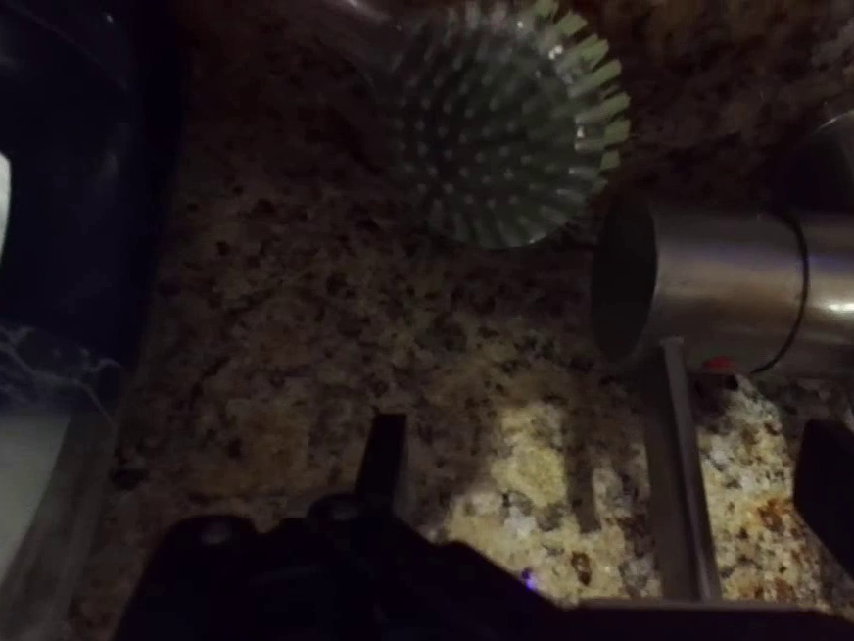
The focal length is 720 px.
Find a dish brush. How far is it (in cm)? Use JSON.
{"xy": [502, 96], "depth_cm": 17.6}
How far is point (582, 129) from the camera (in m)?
0.175
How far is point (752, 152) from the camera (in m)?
0.239
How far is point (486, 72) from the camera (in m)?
0.174
